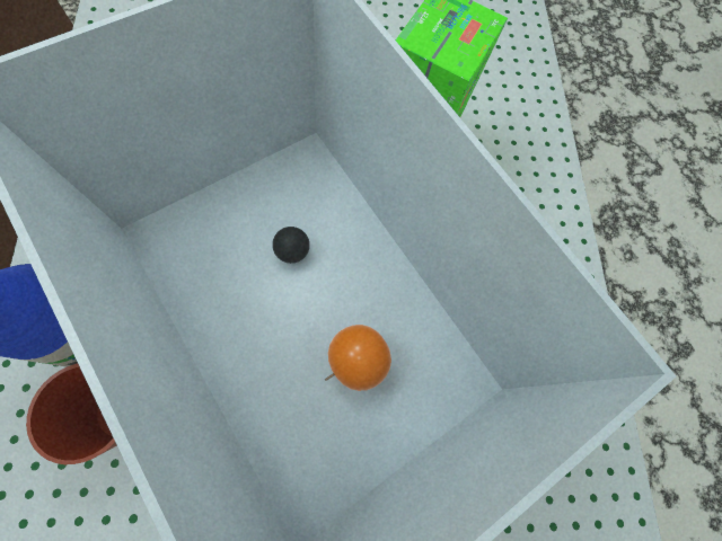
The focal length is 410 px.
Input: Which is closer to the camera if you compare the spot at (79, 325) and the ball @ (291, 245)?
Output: The spot at (79, 325)
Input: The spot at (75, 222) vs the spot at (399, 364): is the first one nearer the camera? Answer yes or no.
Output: Yes
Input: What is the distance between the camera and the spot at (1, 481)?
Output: 36.9 centimetres
